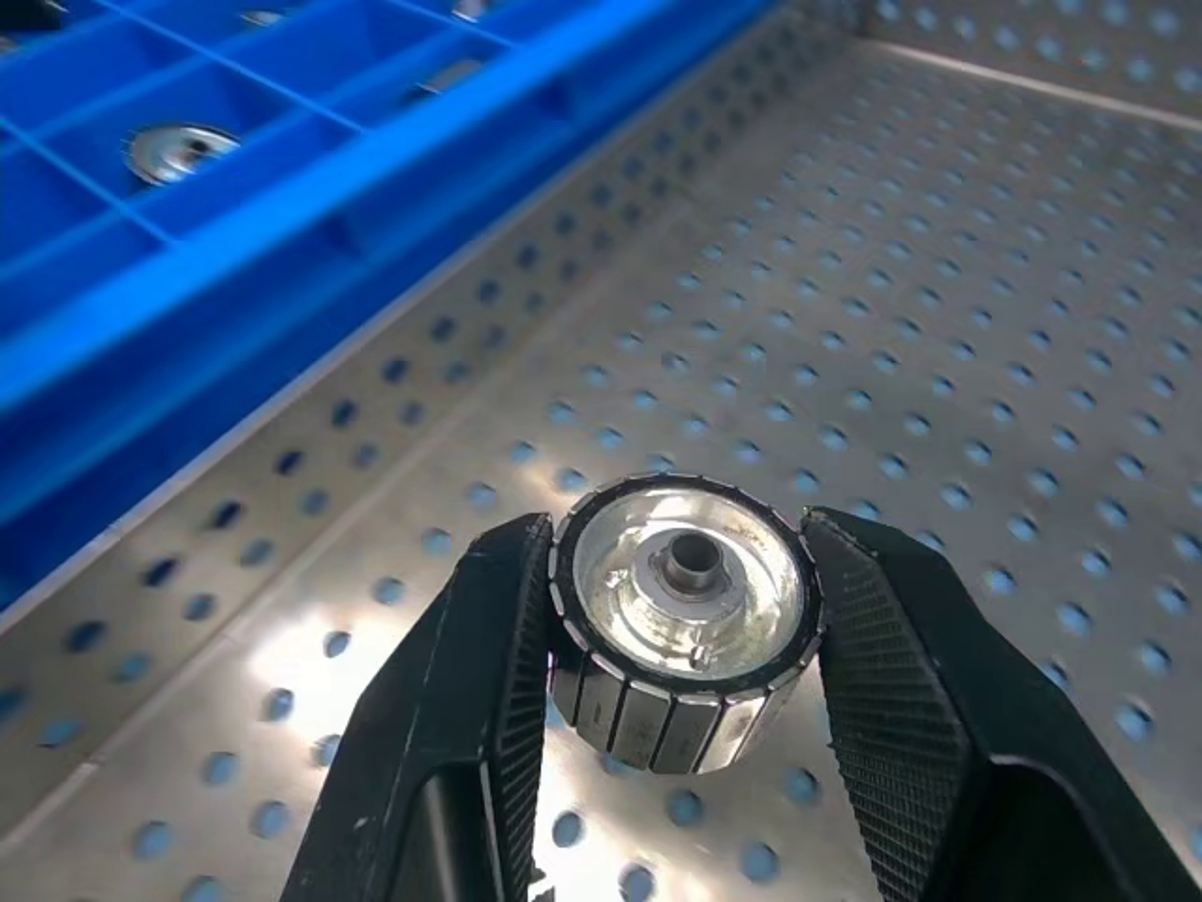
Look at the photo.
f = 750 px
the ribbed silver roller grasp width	0.030 m
